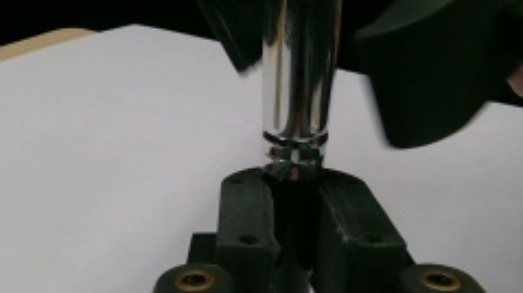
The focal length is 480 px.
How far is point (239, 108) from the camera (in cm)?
37.4
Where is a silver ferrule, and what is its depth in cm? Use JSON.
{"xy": [300, 141], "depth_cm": 9.1}
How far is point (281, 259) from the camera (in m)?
0.102
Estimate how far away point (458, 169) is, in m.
0.321
